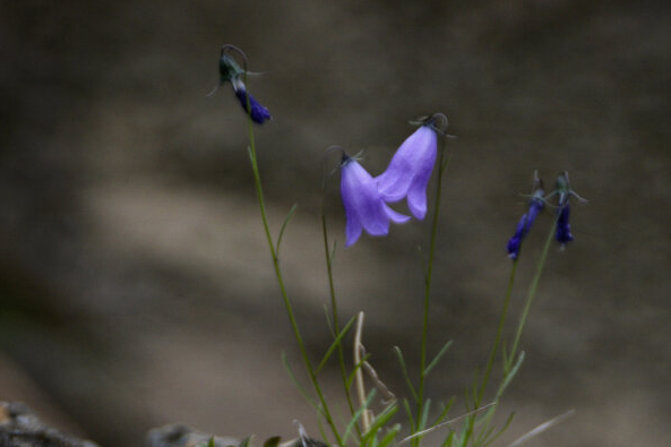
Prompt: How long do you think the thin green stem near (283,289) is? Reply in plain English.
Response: The length of the thin green stem near (283,289) is about 3.1 inches.

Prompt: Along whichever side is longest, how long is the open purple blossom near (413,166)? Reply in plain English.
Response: Judging from the image, the open purple blossom near (413,166) is about 0.8 inches long.

